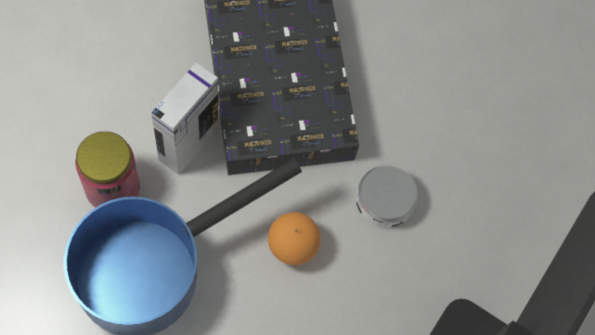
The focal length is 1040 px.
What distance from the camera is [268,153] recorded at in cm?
144.3

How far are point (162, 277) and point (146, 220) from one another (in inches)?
3.27

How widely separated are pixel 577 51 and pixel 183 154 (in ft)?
2.078

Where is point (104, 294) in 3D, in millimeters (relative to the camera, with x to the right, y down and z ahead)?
(-262, 173, 1413)

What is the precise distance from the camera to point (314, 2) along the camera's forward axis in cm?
153.2

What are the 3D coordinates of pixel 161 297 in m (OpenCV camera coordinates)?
(-0.186, 0.177, 1.417)

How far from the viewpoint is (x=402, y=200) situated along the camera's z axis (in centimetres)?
145.7

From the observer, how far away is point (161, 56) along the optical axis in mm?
1548

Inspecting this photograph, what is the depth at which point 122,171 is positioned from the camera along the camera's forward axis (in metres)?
1.347

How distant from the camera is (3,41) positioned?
1.539 m

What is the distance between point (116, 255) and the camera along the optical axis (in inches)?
56.41

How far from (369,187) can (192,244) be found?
0.885 ft

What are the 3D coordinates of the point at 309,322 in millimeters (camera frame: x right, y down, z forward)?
(16, 212, 1423)

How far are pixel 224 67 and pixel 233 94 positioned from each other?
1.74 inches

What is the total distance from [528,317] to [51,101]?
0.739 metres

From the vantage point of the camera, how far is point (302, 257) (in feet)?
4.604

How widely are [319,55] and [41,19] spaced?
42.5 centimetres

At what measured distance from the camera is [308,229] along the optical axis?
140.3cm
